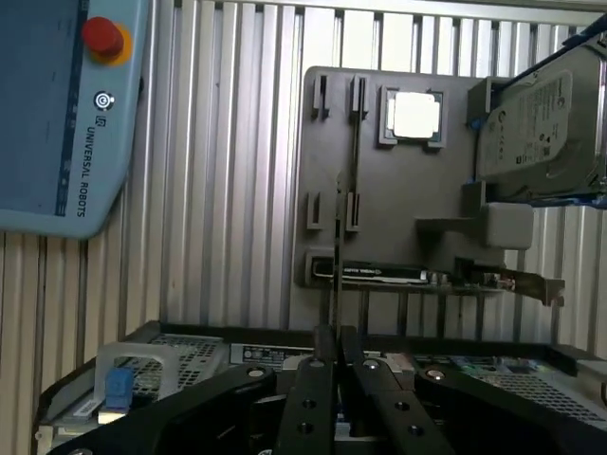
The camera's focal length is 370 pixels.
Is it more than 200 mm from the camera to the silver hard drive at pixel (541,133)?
yes
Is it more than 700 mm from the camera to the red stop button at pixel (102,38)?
no
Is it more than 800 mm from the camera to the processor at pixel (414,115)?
no
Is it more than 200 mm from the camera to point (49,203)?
yes
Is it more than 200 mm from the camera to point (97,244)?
yes
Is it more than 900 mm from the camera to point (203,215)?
no
